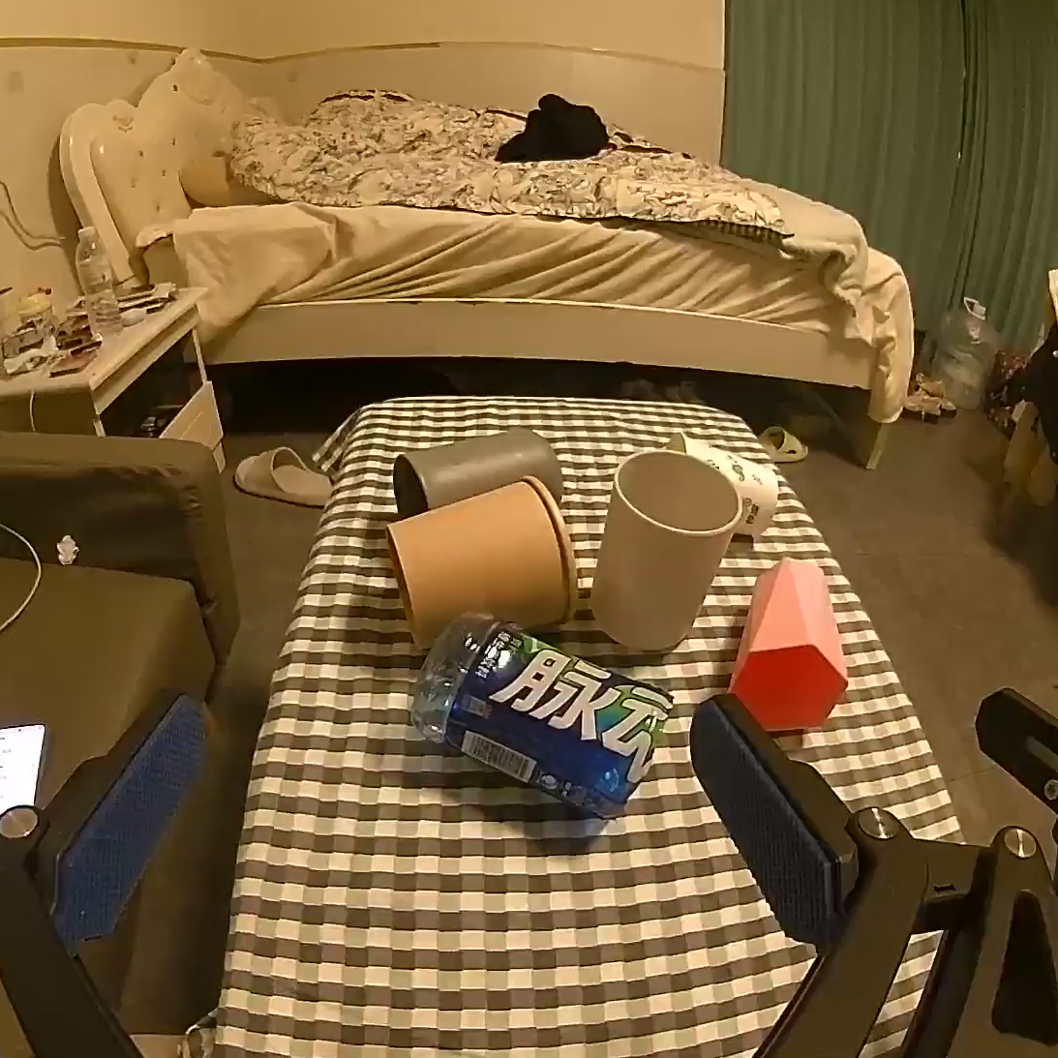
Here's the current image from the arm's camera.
(1) Horizontally in the photo, is the path from the blue bottle to the lit phone to the right or to the left?
(1) left
(2) right
Solution: 1
(2) in the photo, does the brown paper cup seen at (483, 558) have to go down or up to get to the blue bottle?
(1) down
(2) up
Solution: 1
(3) Taking the plain white cup seen at (667, 548) as reference, does the lit phone lie to the right or left of it in the picture?
(1) left
(2) right
Solution: 1
(4) The grey cup seen at (478, 470) won't move. To reach it, does the blue bottle go up or down in the image?
(1) up
(2) down
Solution: 1
